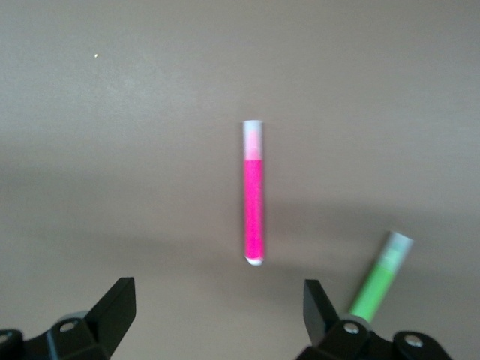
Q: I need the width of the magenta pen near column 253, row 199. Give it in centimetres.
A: The real width of the magenta pen near column 253, row 199 is roughly 1.9cm.
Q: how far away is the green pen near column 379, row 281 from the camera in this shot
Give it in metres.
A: The camera sees the green pen near column 379, row 281 at a depth of 0.266m.
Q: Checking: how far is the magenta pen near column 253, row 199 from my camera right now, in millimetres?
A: The magenta pen near column 253, row 199 appears at a camera distance of 265mm.
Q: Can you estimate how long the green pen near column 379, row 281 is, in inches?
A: The object referred to as the green pen near column 379, row 281 is roughly 3.4in long.
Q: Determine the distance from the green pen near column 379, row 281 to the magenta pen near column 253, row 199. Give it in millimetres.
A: In the real scene, the green pen near column 379, row 281 and the magenta pen near column 253, row 199 are separated by 139mm, point to point.
